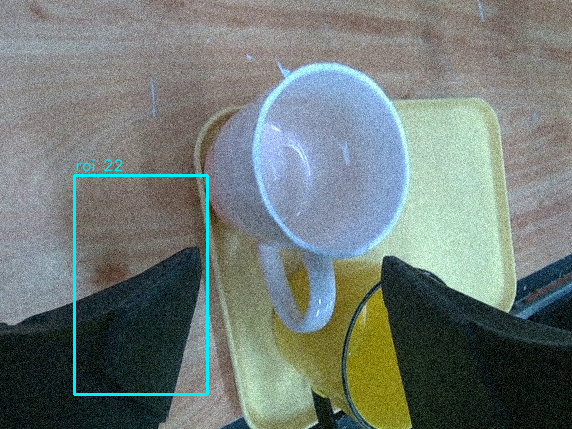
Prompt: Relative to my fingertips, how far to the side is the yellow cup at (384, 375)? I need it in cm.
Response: 6 cm to the right

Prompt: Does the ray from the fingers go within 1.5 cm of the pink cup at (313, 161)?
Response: no

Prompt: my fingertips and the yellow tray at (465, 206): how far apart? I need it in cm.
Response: 26 cm

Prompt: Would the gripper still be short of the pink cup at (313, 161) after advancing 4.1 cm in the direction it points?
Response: yes

